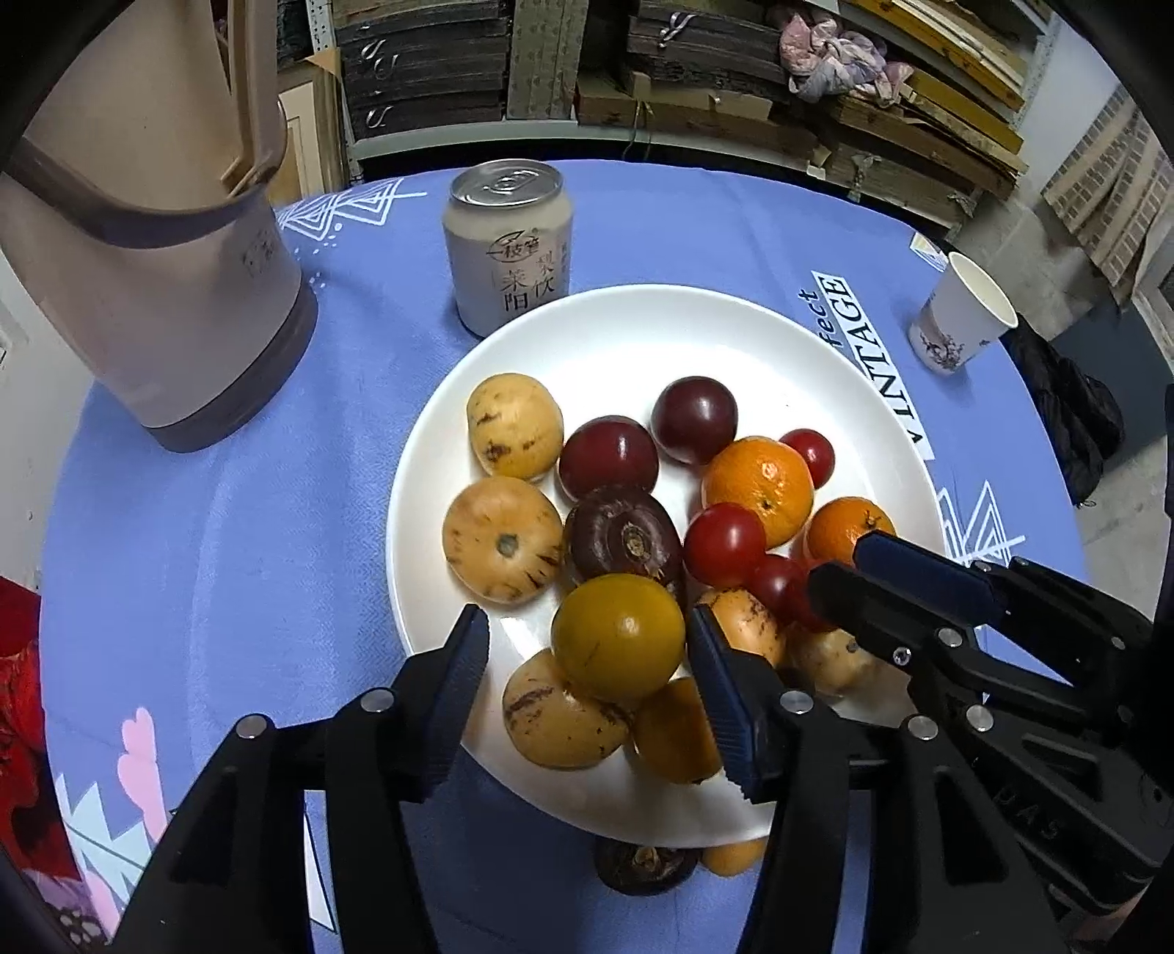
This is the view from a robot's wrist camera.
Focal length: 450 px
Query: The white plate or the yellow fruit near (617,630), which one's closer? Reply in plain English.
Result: It's the yellow fruit.
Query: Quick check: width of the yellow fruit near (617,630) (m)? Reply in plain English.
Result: Probably around 0.035 meters.
